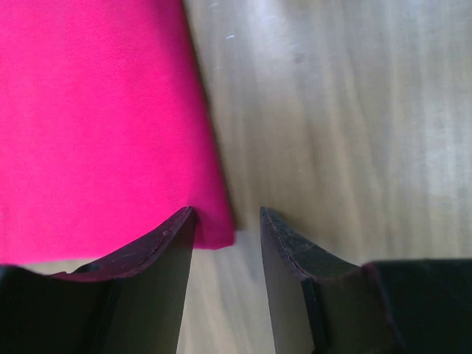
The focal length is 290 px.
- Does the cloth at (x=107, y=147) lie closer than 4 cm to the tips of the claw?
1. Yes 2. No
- 2.
